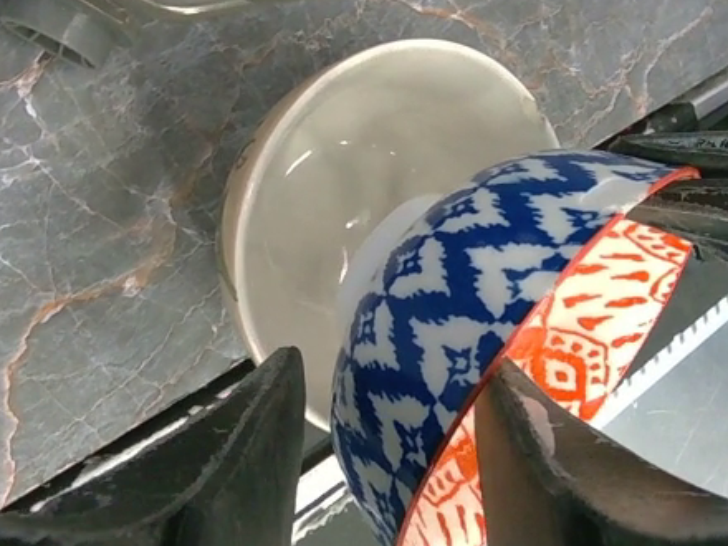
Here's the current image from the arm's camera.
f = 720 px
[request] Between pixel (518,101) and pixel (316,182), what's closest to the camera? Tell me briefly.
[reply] For pixel (518,101) versus pixel (316,182), closer to the camera is pixel (518,101).
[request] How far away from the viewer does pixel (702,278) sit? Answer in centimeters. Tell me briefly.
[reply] Relative to the camera, pixel (702,278) sits at a depth of 37.7cm.
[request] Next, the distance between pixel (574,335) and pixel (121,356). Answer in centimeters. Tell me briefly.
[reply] The actual distance between pixel (574,335) and pixel (121,356) is close to 14.1cm.
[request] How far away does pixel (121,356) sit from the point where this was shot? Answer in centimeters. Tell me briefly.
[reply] The range from the camera to pixel (121,356) is 23.2cm.
